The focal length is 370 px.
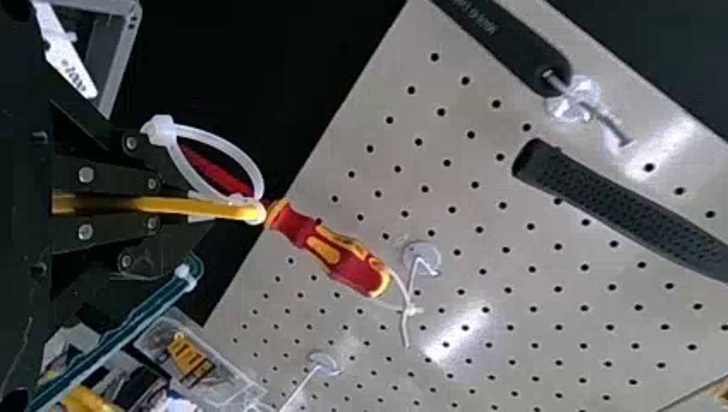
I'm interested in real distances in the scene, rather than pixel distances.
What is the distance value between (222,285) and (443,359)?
269mm

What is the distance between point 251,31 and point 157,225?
10.07 inches

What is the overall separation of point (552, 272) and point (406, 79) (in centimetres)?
20.3

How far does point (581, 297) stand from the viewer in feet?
1.05

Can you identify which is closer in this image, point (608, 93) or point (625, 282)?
point (608, 93)

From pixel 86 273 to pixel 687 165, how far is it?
35.3cm

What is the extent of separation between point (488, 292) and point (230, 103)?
30.0 cm

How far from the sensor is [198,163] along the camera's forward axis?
27.0 cm

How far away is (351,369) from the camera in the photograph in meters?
0.41

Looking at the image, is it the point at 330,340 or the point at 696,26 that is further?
the point at 330,340

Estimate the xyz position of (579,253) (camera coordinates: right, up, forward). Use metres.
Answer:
(0.178, -0.040, 0.305)

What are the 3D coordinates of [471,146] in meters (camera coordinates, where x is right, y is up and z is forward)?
(0.085, 0.046, 0.294)

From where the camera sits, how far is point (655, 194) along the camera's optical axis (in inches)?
10.88

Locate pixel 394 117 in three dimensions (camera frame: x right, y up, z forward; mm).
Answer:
(24, 71, 301)

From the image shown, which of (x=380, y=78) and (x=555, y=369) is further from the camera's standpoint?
(x=555, y=369)

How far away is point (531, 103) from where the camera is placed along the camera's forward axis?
0.895 ft

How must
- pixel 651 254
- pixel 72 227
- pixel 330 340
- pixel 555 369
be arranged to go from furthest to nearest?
pixel 330 340 → pixel 555 369 → pixel 651 254 → pixel 72 227

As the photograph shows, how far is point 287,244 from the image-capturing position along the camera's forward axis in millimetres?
374

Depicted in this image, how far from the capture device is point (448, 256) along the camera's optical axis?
1.096 ft

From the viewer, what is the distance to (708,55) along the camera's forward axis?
24.8 centimetres

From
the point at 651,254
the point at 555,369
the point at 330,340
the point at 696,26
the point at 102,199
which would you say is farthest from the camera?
the point at 330,340

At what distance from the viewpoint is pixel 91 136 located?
10.7 centimetres

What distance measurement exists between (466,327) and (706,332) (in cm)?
19.3
